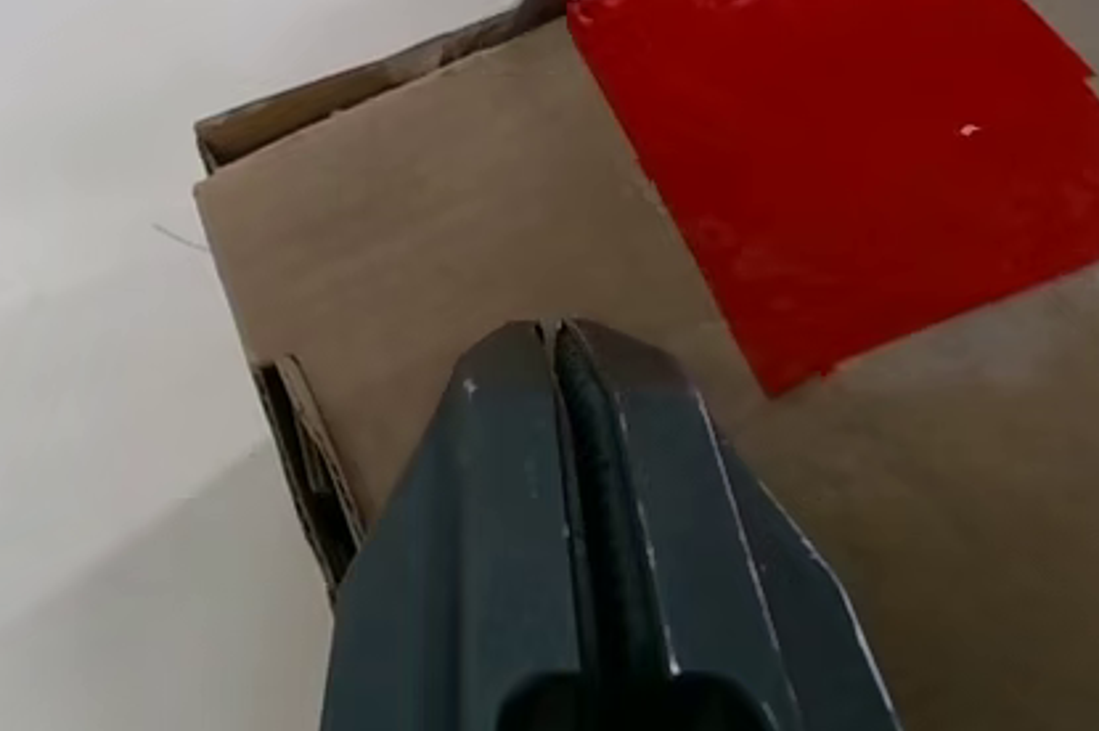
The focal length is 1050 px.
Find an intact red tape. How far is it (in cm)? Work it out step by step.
Location: (864, 115)
Endpoints: (663, 202), (1053, 29)
Size in the image = √((1053 − 663)² + (202 − 29)²) = 427 px
True size ≈ 4.5 cm
Depth = focal length × true size ÷ size in the image = 1050 × 4.5 ÷ 427 = 11.1 cm
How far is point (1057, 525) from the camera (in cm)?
9.1
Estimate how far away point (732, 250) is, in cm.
10.4
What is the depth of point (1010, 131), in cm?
10.4
